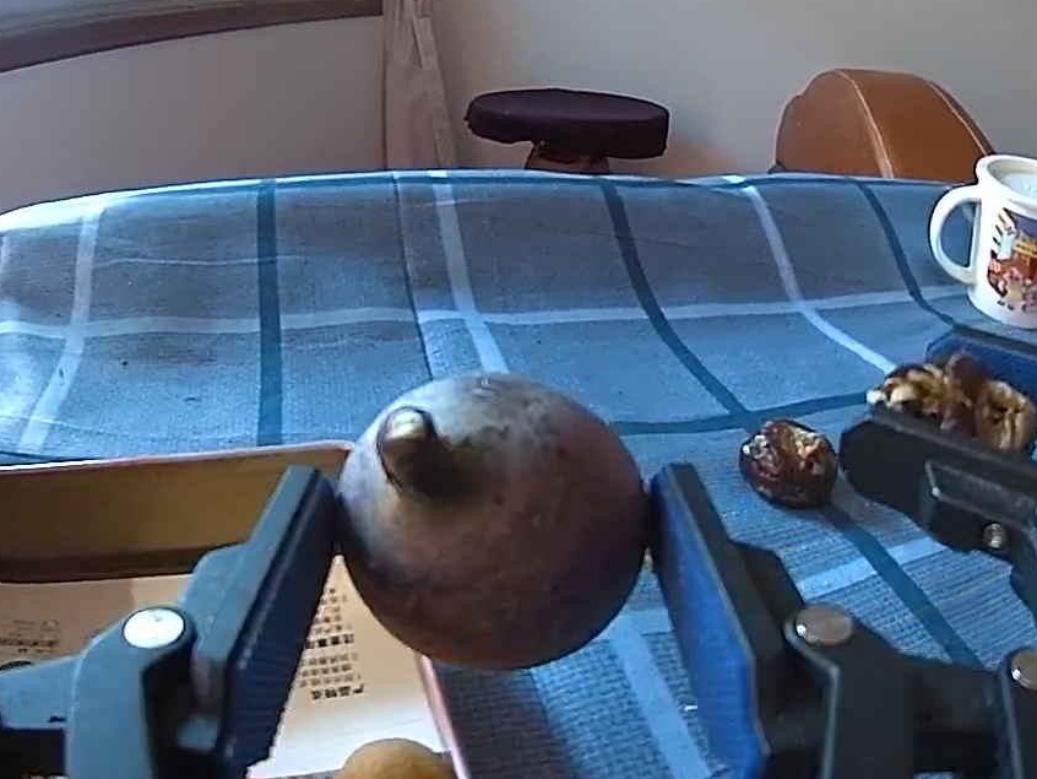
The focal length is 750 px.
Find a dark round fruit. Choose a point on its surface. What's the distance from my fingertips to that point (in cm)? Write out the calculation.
Where the fingertips would meet: at (488, 486), depth ≈ 13.1 cm
Dark round fruit: at (494, 534), depth ≈ 9.9 cm
Forward = object depth − fingertip depth = 9.9 − 13.1 = -3.2 cm
Right of the fingertips ≈ 0.1 cm
Down from the fingertips ≈ -0.2 cm
Distance = √(forward² + right² + down²) = √((-3.2)² + 0.1² + (-0.2)²) = 3.2 cm
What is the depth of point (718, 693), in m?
0.077
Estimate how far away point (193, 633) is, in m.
0.074
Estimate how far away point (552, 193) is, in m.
0.451
